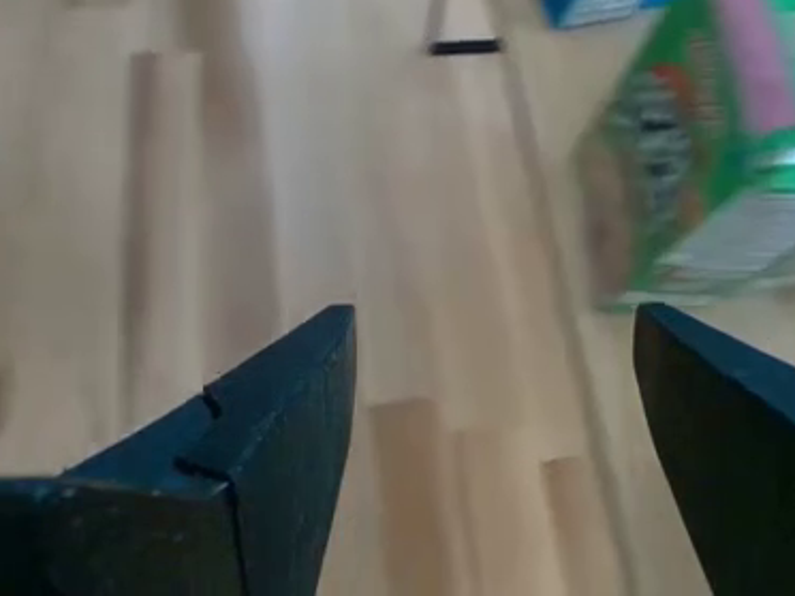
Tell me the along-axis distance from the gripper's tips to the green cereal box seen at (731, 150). Roughly 79 mm ahead of the tips.
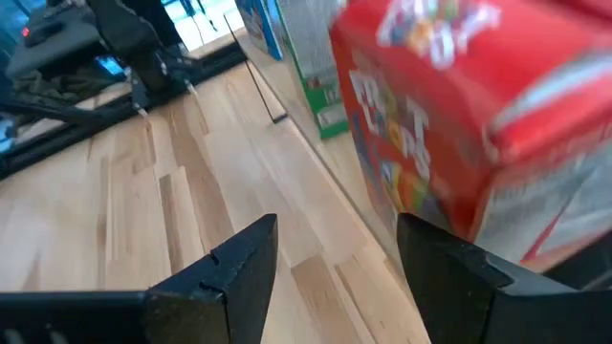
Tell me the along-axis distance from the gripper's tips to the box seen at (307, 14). Roughly 90 mm ahead of the tips.
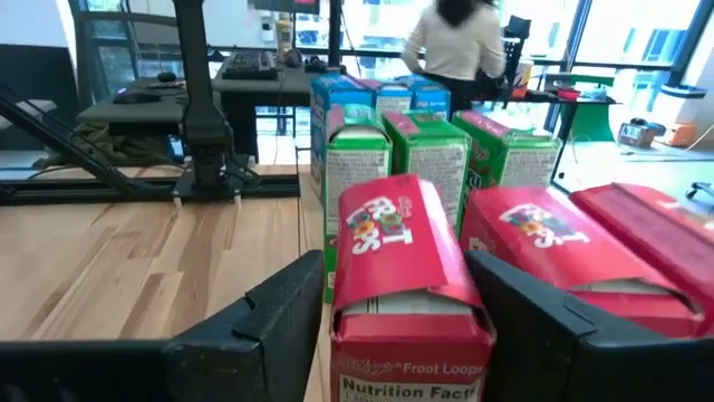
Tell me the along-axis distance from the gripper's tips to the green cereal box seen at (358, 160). Roughly 106 mm ahead of the tips.
